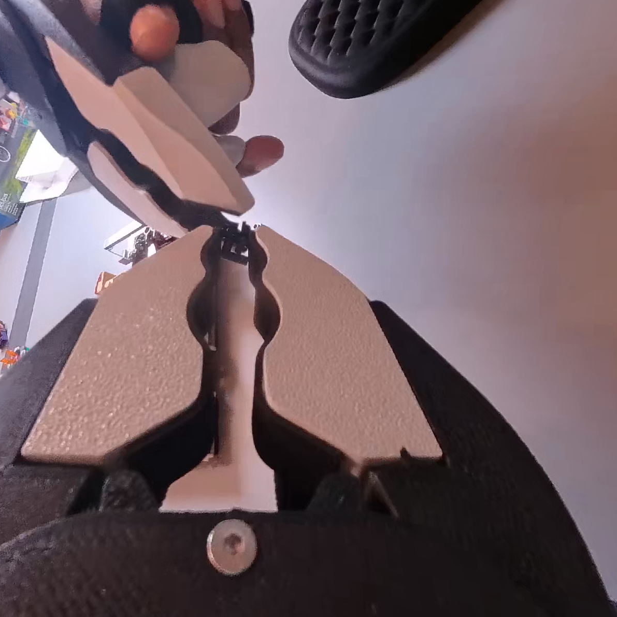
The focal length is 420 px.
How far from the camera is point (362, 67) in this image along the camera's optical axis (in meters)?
0.256

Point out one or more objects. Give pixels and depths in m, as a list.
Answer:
- worktop (492, 248): 0.205 m

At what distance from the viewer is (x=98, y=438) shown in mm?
64

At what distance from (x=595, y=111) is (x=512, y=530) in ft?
0.661

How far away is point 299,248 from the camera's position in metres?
0.113

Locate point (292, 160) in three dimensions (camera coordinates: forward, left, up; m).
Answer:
(0.287, 0.014, 0.107)

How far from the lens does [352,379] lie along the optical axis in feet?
0.266

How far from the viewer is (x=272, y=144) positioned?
6.91 inches

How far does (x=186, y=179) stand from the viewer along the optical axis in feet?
0.403

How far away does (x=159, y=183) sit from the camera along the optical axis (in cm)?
14.7

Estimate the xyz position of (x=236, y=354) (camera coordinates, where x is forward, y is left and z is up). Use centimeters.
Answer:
(26.5, 4.9, -2.6)

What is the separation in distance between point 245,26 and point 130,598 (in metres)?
0.214

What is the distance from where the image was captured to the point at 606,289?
0.591ft
